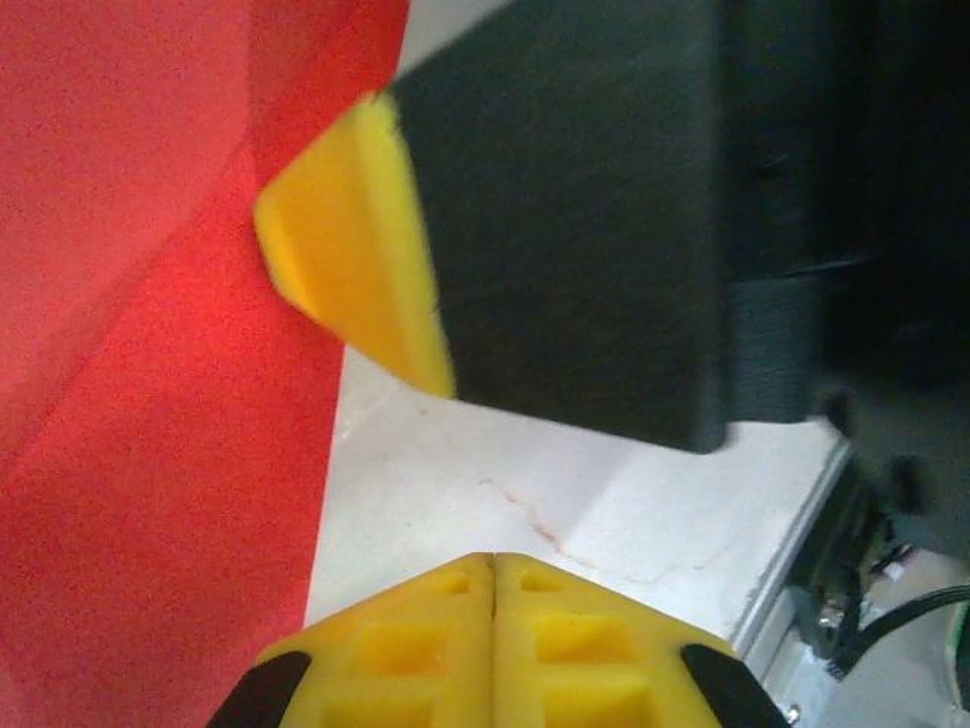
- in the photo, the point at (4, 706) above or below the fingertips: below
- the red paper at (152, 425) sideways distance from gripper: left by 2.0 in
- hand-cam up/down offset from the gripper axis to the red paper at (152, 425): up by 1.0 in
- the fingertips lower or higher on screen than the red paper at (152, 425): lower
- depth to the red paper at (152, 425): 3.4 in
